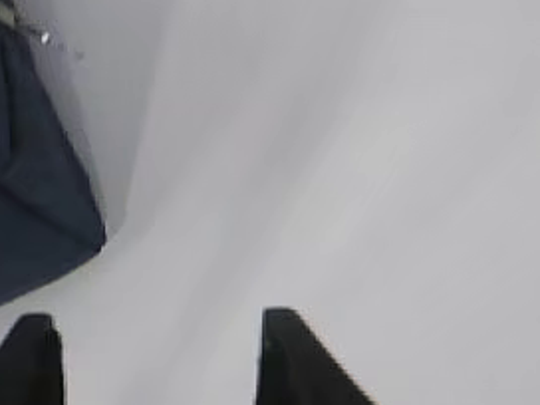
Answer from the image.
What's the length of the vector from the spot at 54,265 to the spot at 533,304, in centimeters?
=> Roughly 15.7 centimeters.
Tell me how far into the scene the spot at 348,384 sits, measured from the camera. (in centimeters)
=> Roughly 10.1 centimeters.
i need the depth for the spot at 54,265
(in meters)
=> Roughly 0.327 meters.
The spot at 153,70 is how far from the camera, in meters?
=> Roughly 0.356 meters.
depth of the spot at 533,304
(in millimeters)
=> Roughly 327 millimeters.
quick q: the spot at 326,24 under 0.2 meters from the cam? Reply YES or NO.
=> NO.
